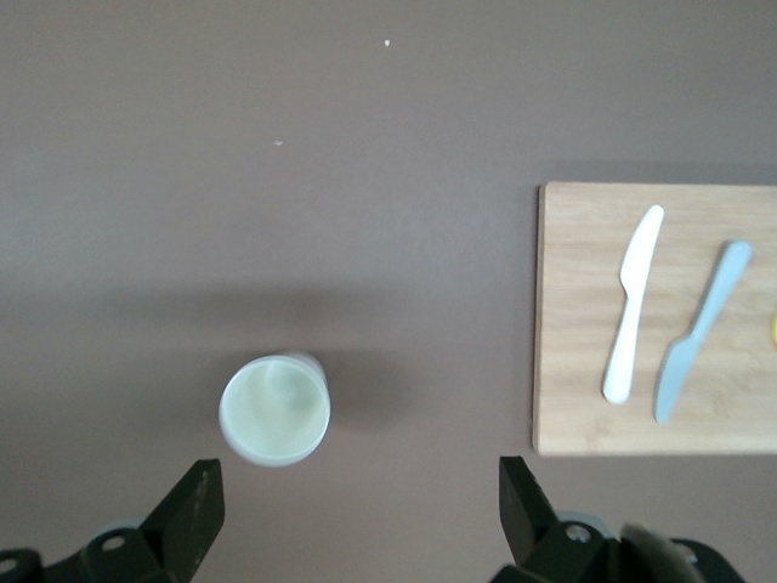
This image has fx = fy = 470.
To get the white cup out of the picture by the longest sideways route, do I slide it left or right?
right
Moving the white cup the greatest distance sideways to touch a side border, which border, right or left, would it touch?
right
